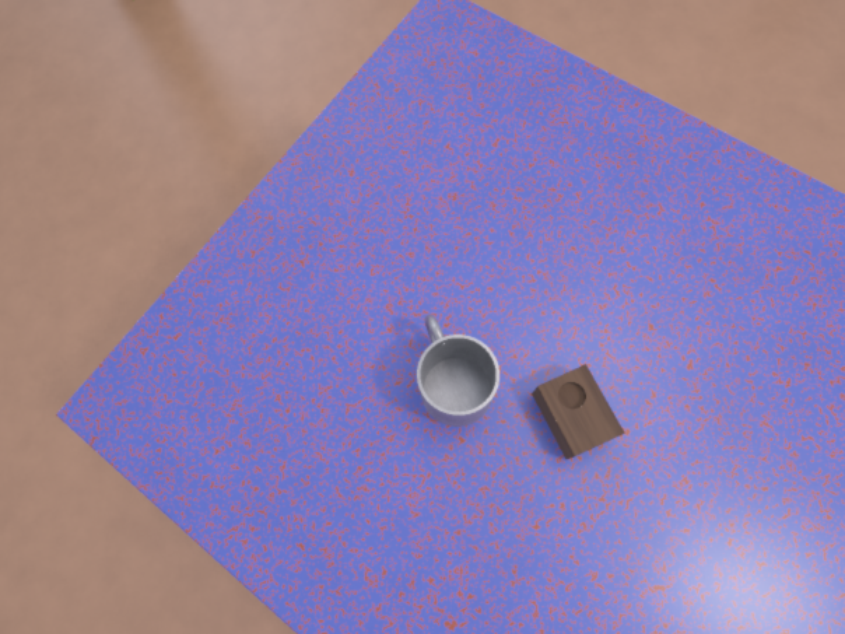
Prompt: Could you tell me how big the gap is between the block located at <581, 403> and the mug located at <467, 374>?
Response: 40 mm.

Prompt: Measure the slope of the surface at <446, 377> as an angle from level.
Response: 0 deg.

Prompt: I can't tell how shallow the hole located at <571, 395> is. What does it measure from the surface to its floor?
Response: 8 mm.

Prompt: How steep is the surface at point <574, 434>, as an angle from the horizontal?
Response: 1 deg.

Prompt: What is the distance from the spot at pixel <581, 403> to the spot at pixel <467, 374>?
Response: 117 mm.

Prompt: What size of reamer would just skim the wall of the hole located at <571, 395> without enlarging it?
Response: 26 mm.

